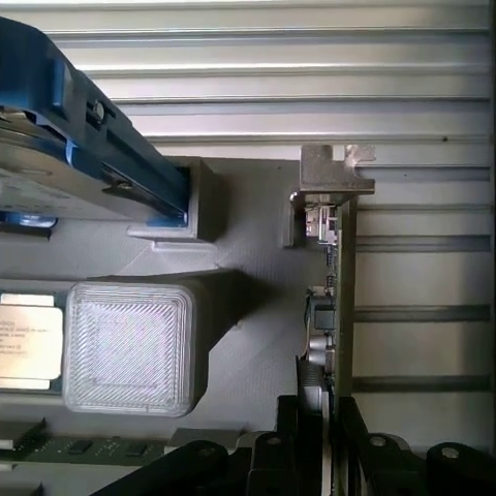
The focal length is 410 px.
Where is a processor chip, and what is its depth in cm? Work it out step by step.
Position in the image: (22, 336)
Endpoints: (21, 378), (24, 306)
Span in the image = √((24 − 21)² + (378 − 306)²) = 72 px
Real span ≈ 3.7 cm
Depth = focal length × real span ÷ span in the image = 410 × 3.7 ÷ 72 = 21.1 cm
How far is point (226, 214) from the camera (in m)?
0.224
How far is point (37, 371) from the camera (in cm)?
20.7
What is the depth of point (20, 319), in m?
0.208
